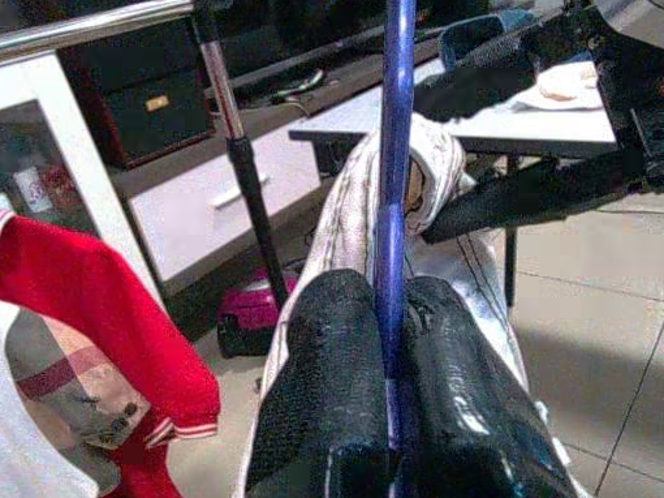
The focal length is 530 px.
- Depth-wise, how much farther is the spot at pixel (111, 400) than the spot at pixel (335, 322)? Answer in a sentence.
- The depth gap between the spot at pixel (335, 322) and the farther spot at pixel (111, 400) is 336 mm.
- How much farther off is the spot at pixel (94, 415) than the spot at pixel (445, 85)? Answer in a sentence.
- The spot at pixel (94, 415) is farther from the camera than the spot at pixel (445, 85) by 192 mm.
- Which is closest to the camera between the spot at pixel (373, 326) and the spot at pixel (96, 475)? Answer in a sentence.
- Of the two, the spot at pixel (373, 326) and the spot at pixel (96, 475), the one nearest the camera is the spot at pixel (373, 326).
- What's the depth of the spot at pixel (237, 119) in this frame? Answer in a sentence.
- The spot at pixel (237, 119) is at a depth of 643 mm.
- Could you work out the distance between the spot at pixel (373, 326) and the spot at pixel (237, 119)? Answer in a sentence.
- The estimated distance from the spot at pixel (237, 119) to the spot at pixel (373, 326) is 604 mm.
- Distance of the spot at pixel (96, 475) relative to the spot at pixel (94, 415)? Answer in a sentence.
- Between the spot at pixel (94, 415) and the spot at pixel (96, 475), the distance is 80 mm.
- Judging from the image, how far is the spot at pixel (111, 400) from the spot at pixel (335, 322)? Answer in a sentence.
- The distance from the spot at pixel (111, 400) to the spot at pixel (335, 322) is 394 mm.
